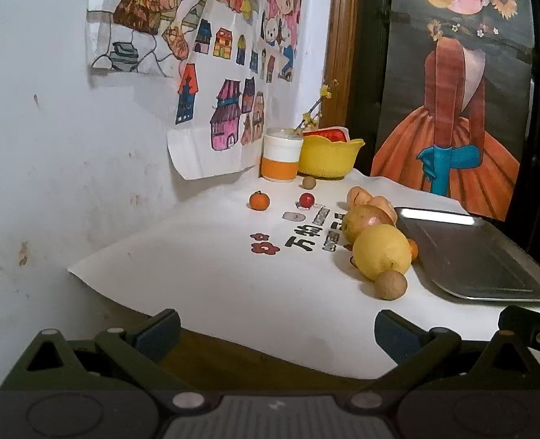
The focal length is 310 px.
Hey, which is nearer the camera, point (334, 341) or point (516, 183)?
Answer:
point (334, 341)
I need the actual distance from point (449, 284) to point (516, 183), not the on-screen one. In inches, please. Digits only.
Answer:
39.8
Of point (511, 173) and point (449, 284), which one is farther from the camera?
Answer:
point (511, 173)
Depth to point (219, 298), please. In inches, please. Digits only.
Answer:
9.0
Please give distance of point (511, 173) from point (219, 298). In inches, please. Digits only.
Answer:
46.8
